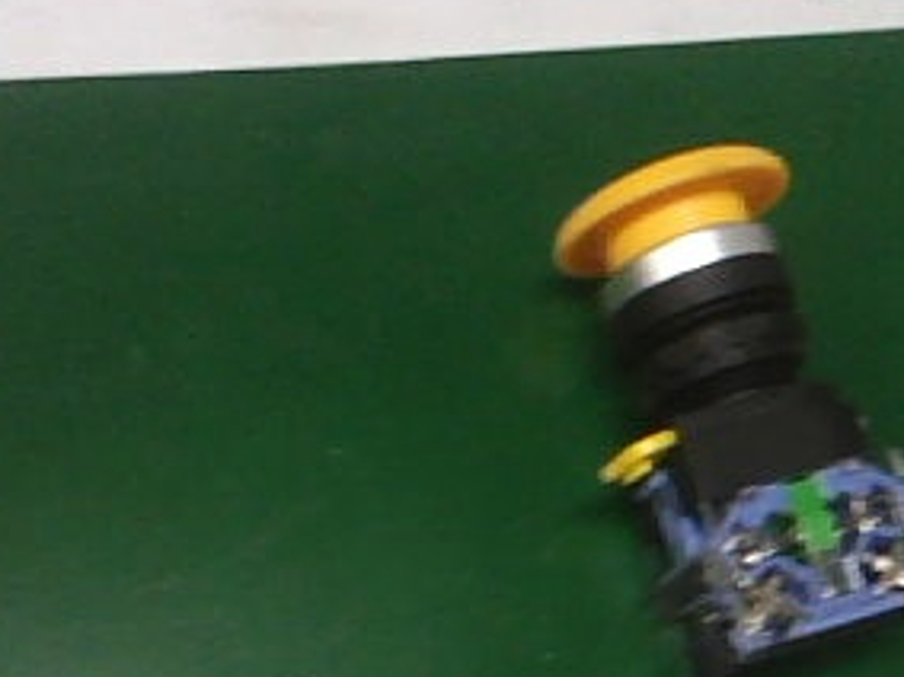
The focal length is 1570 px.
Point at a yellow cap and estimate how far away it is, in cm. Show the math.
Location: (729, 183)
Opposite edges: (557, 247), (780, 159)
Size in pixels = sqrt((780 - 557)^2 + (247 - 159)^2) = 240 px
Real size: about 4.0 cm
Distance from the camera = focal length * real size / size in pixels = 1570 * 4.0 / 240 = 26.2 cm
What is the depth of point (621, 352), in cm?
26.4
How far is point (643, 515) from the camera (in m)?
0.255
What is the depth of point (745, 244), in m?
0.266
